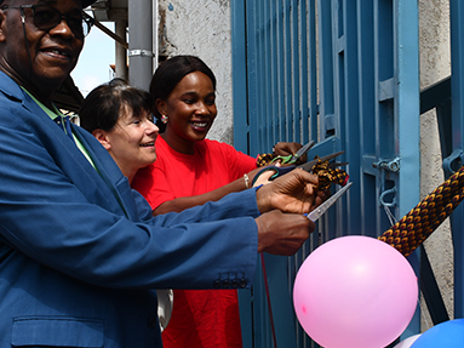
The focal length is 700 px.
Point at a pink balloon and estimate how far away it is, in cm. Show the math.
Location: (355, 295)
Endpoints: (294, 308), (417, 280)
Size in pixels = sqrt((417 - 294)**2 + (308 - 280)**2) = 126 px
Physical size ~ 21.2 cm
Depth = focal length * physical size / size in pixels = 700 * 21.2 / 126 = 117.8 cm
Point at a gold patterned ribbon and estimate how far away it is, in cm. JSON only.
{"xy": [437, 204], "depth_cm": 121.7}
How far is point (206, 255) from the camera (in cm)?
127.7
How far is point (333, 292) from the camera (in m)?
1.165
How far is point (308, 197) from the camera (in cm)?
147.8
